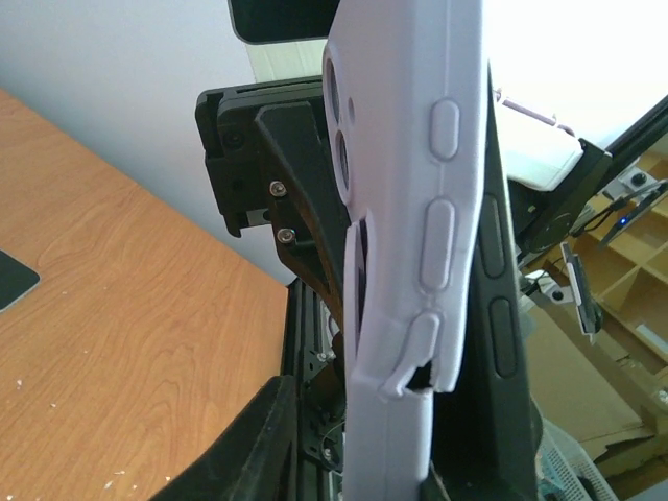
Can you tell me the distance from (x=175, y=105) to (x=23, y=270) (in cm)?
39.9

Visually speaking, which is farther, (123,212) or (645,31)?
(645,31)

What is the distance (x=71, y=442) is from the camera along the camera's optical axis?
0.32 meters

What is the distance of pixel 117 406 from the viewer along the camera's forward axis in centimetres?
37.3

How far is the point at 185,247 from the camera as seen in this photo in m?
0.65

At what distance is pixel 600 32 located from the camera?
0.67m

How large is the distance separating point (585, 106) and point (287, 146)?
2.573 feet

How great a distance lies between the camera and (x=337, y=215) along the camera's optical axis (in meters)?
0.12

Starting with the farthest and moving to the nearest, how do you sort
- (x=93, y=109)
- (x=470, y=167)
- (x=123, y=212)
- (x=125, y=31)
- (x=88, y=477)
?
(x=93, y=109) > (x=125, y=31) > (x=123, y=212) > (x=88, y=477) > (x=470, y=167)

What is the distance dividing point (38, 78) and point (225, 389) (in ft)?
1.96

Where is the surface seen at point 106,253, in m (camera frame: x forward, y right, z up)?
(0.511, -0.282, -0.002)

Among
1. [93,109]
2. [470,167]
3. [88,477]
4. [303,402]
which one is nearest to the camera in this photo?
[470,167]

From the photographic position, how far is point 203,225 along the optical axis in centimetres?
78.1

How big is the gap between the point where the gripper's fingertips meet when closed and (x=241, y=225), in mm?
109

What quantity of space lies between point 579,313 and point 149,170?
0.83m

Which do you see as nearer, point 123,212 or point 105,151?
point 123,212

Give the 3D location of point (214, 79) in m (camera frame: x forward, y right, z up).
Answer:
(0.681, -0.195, 0.288)

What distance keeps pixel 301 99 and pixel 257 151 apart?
0.03 metres

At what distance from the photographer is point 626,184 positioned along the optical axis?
29.69 inches

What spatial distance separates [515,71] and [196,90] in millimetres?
540

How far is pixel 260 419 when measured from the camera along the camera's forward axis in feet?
0.23

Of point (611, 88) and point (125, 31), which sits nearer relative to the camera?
point (125, 31)

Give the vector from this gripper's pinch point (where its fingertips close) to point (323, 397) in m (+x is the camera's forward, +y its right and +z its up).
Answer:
(0.451, -0.012, -0.160)

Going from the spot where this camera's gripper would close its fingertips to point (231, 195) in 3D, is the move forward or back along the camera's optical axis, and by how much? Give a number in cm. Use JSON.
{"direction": "forward", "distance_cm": 7.5}

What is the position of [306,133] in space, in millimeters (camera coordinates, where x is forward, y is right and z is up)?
(130, -8, 38)

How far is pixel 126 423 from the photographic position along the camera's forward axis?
0.37 metres

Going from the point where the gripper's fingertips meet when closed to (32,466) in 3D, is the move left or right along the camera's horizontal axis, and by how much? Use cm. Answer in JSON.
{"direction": "left", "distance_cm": 21.9}
